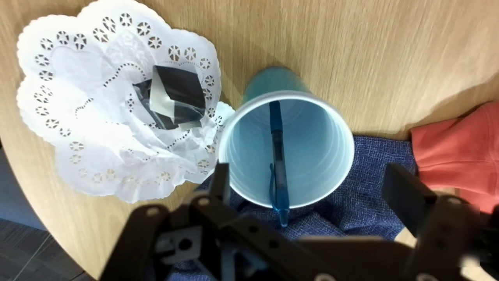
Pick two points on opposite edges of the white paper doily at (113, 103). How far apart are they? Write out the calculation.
Real span ≈ 20.6 cm
Edges: (30, 128), (220, 72)
Span in the image = √((220 - 30)² + (128 - 72)²) = 198 px
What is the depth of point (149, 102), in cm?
28.6
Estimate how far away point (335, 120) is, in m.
0.208
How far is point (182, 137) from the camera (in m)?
0.311
